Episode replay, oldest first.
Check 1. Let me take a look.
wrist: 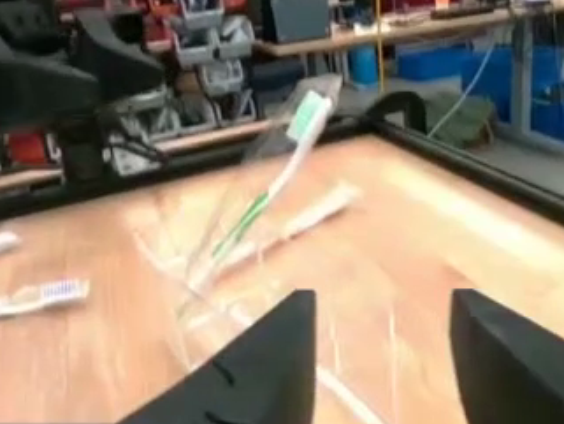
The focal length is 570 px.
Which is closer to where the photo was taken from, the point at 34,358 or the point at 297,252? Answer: point at 34,358
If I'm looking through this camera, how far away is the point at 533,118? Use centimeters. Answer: 310
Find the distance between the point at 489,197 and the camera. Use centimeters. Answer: 53
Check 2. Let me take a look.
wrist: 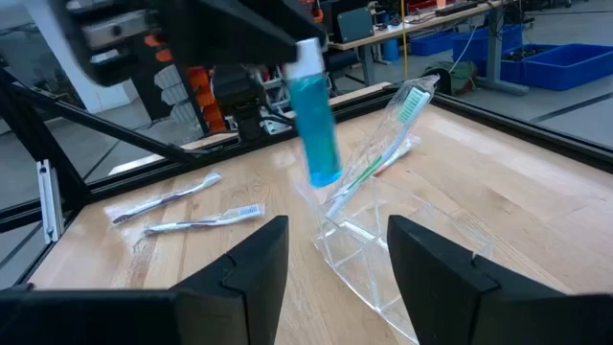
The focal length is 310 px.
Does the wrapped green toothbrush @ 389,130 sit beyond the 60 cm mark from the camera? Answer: no
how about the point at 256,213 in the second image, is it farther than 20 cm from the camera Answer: yes
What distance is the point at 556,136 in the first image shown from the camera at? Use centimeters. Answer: 300
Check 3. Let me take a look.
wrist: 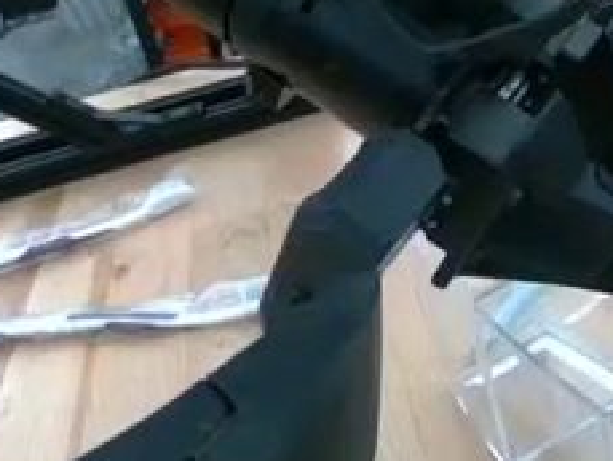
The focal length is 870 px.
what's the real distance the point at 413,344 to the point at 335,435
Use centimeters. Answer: 31
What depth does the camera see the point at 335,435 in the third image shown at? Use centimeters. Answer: 8
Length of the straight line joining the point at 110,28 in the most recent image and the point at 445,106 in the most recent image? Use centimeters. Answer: 264
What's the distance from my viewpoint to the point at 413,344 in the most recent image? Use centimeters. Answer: 39
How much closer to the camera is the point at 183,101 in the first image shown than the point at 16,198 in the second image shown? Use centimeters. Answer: 40
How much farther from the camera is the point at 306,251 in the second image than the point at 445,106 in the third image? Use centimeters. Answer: 14
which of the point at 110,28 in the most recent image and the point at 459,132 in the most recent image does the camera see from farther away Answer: point at 110,28 in the most recent image
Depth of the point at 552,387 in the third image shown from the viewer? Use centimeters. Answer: 34
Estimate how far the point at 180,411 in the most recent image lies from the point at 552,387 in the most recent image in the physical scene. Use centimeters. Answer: 29
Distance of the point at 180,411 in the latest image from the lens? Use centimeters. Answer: 7
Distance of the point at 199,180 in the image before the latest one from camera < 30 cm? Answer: no
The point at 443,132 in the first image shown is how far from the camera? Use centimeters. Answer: 306
